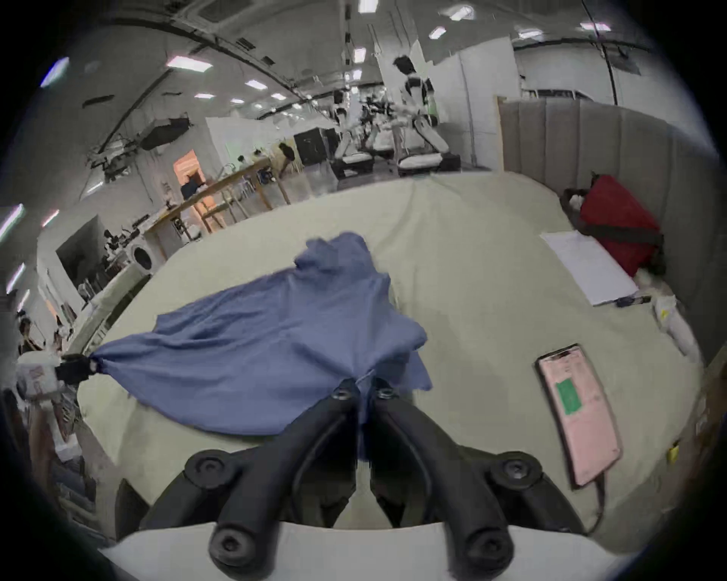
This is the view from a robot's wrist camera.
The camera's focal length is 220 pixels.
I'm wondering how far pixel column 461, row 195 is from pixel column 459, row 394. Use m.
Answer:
Approx. 0.612m
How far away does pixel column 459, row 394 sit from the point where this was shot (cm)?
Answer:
Approx. 19.7cm
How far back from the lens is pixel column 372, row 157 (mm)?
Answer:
Approx. 3214mm
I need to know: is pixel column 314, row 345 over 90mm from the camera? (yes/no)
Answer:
Yes
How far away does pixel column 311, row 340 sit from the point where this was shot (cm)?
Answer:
Approx. 21.6cm
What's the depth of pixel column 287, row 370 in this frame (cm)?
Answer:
Approx. 20.4cm
